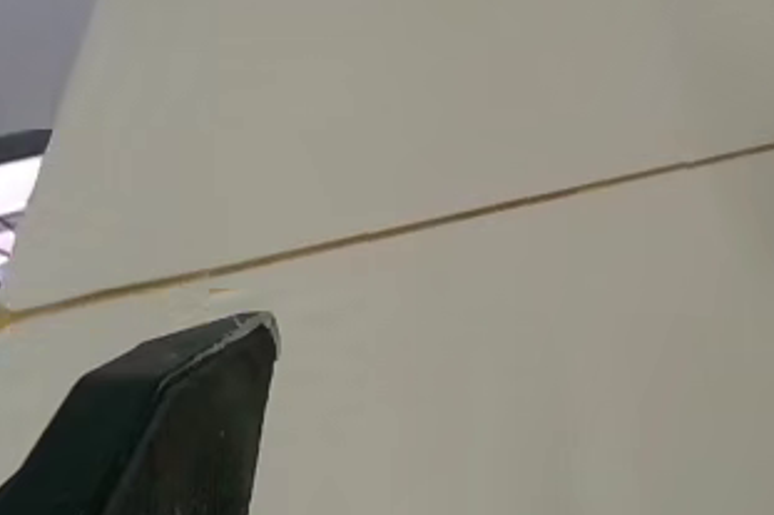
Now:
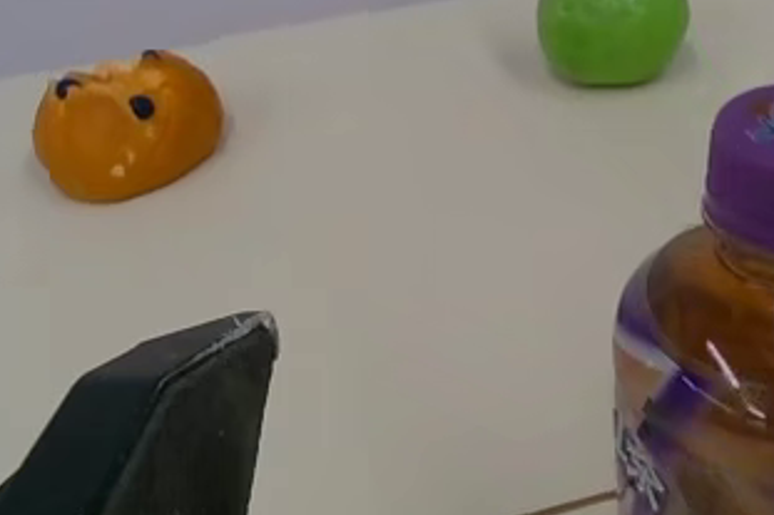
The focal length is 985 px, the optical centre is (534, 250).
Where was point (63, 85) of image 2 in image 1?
out of view
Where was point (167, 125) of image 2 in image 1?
out of view
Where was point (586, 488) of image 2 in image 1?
out of view
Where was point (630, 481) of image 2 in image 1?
out of view
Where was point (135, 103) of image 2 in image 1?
out of view
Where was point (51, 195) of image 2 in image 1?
out of view
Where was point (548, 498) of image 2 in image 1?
out of view
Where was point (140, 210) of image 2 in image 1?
out of view
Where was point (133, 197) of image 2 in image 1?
out of view
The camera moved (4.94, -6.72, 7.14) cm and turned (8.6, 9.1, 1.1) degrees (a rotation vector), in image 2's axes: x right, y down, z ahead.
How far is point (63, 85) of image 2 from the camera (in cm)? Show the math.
Match in image 1: out of view, so can't triangulate
Depth ≈ 43.0 cm
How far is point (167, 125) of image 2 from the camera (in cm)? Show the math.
Match in image 1: out of view, so can't triangulate
Depth ≈ 43.5 cm
